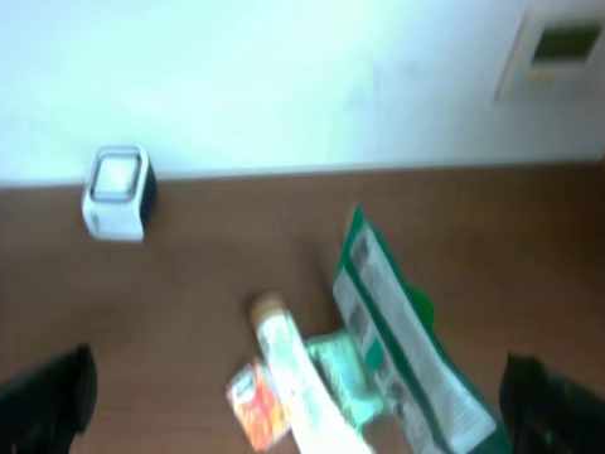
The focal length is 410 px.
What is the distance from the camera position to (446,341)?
20.29 inches

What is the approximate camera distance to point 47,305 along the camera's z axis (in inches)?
21.76

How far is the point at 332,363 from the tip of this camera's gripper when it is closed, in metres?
0.381

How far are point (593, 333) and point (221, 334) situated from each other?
0.469 meters

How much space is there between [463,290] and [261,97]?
1.324 feet

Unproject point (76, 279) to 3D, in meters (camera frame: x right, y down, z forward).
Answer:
(-0.330, 0.076, 0.583)

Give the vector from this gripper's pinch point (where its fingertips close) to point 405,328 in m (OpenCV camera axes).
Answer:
(0.094, 0.055, 0.270)

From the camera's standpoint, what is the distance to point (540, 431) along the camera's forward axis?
0.082 meters

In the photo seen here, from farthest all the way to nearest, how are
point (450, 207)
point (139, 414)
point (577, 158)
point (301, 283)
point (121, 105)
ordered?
point (577, 158), point (450, 207), point (121, 105), point (301, 283), point (139, 414)

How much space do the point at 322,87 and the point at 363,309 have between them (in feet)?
1.131

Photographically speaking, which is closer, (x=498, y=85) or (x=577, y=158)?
(x=498, y=85)

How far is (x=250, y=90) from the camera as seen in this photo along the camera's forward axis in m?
0.610

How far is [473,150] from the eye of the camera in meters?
0.716

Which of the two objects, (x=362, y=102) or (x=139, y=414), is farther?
(x=362, y=102)

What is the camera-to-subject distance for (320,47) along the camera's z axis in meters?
0.567

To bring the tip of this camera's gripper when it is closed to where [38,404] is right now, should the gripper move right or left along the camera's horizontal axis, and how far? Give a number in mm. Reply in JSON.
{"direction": "left", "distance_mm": 46}

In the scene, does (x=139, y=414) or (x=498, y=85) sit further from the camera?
(x=498, y=85)

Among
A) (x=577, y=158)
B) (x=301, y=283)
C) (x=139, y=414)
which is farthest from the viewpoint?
(x=577, y=158)

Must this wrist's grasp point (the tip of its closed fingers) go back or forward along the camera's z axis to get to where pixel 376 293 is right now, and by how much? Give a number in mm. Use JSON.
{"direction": "forward", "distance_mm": 320}

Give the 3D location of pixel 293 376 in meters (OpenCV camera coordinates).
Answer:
(-0.011, 0.163, 0.448)

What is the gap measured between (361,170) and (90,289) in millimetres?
475

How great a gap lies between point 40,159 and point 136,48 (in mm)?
287

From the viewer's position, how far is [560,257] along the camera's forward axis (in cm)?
59.9

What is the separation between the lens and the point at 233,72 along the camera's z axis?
589 mm

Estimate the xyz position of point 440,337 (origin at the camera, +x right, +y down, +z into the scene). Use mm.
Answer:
(173, 139, 519)

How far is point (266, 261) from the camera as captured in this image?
600 millimetres

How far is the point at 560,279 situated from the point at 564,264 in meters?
0.031
